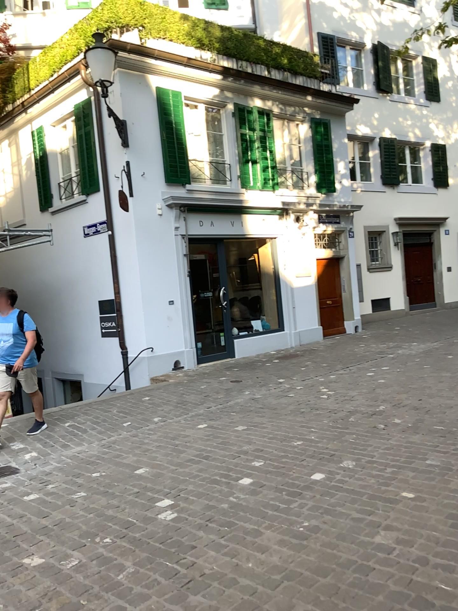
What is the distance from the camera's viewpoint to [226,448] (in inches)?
179

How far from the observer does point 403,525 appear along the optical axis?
2.71 m

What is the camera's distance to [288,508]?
309 cm

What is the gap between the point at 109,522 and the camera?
3152 millimetres

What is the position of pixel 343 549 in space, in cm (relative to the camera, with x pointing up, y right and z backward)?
(-124, 57, -253)

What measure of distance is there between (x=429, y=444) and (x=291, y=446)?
3.63 ft

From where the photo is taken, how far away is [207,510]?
3193 mm

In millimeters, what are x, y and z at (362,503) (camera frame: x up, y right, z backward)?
(-1216, 800, -3023)

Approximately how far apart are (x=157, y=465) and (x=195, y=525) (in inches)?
53.0

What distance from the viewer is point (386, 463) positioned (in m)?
3.65

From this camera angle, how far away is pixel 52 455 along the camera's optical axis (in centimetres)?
500

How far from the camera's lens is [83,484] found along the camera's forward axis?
13.0ft

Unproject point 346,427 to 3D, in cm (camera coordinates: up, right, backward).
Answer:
(-119, 109, -471)

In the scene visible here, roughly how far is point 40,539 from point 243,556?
1255 millimetres

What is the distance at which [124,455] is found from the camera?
185 inches
